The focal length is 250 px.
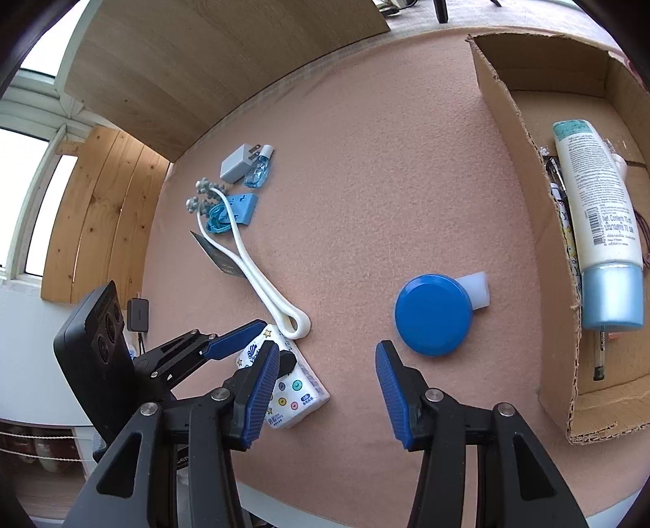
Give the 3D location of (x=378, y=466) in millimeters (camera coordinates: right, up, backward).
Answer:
(40, -141, -150)

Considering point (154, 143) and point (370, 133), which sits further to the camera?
point (154, 143)

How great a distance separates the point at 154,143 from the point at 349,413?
64.0 cm

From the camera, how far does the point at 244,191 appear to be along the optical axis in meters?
0.282

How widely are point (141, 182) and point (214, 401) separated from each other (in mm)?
631

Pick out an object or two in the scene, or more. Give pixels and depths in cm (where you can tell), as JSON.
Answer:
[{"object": "white lotion bottle", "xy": [597, 219]}, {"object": "open corrugated cardboard box", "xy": [546, 223]}, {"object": "glossy blue round lid", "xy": [432, 312], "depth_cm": 13.5}]

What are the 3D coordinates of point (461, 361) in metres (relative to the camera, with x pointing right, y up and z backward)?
(0.086, -0.051, -0.138)

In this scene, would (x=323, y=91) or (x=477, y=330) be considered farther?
(x=323, y=91)

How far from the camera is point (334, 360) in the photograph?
18.6 centimetres

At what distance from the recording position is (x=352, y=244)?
19.2cm

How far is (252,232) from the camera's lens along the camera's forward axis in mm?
258

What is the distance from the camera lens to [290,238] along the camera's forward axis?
0.228 m

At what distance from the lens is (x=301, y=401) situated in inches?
6.63

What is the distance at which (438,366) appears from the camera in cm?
14.5

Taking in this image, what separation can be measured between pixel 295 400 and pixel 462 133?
245mm

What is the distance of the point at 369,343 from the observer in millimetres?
173

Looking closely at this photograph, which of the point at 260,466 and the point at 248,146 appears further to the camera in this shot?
the point at 248,146

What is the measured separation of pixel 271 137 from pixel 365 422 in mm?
322
